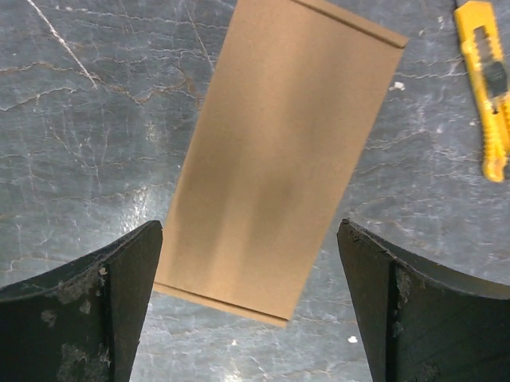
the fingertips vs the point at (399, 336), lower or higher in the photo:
higher
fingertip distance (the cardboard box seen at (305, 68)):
90 mm
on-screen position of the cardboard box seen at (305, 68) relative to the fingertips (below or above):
above
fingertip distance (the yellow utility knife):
209 mm
